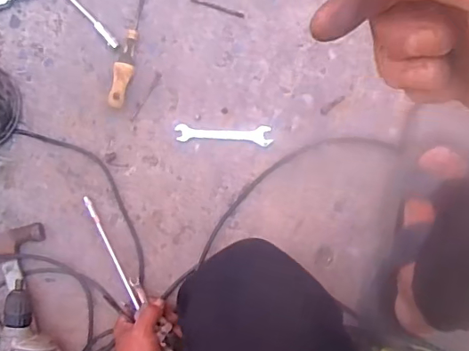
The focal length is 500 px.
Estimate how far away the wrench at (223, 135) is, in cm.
75.8
